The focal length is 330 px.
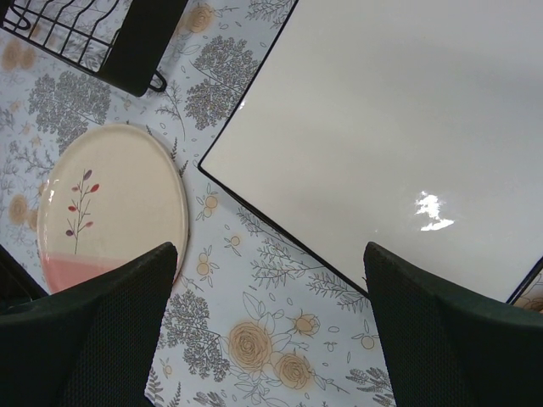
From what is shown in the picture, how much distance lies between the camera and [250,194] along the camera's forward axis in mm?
240

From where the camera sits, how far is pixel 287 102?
9.26 inches

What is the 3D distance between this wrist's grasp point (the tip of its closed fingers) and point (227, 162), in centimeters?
11.6

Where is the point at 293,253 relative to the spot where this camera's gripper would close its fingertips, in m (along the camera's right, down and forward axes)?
(0.018, 0.017, 0.117)

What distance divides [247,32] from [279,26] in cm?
3.2

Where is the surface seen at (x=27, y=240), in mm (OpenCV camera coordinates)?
(-303, 41, 409)

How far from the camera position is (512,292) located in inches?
6.70

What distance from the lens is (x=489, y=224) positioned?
17.8cm

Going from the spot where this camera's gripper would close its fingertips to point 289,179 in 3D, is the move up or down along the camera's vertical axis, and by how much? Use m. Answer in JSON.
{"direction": "up", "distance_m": 0.038}

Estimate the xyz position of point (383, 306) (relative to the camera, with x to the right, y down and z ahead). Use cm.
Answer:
(4.1, 3.7, 12.2)

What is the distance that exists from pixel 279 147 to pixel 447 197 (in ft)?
0.36

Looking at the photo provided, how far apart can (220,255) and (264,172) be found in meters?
0.10

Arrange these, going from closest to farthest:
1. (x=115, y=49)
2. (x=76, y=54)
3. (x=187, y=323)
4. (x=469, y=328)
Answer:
(x=469, y=328)
(x=115, y=49)
(x=187, y=323)
(x=76, y=54)

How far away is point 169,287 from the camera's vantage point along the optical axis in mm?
140

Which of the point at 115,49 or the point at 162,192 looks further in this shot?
the point at 162,192

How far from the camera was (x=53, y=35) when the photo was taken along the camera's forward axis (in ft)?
1.34

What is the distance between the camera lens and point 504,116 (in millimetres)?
180

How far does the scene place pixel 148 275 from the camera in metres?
0.12

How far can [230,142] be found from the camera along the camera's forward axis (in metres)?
0.25

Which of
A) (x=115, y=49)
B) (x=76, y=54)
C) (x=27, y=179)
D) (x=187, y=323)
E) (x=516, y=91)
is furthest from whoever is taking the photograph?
(x=27, y=179)

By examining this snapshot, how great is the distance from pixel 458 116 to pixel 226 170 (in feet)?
0.51

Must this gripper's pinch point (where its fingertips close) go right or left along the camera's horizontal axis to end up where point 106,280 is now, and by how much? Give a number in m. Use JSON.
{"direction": "left", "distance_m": 0.048}

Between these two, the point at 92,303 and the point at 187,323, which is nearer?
the point at 92,303

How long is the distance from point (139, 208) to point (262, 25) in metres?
0.21

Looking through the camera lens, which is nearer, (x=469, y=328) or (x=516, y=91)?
(x=469, y=328)

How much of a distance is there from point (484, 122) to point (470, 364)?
160mm

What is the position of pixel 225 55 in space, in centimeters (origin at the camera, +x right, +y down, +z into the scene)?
(-4.3, -14.1, 30.8)
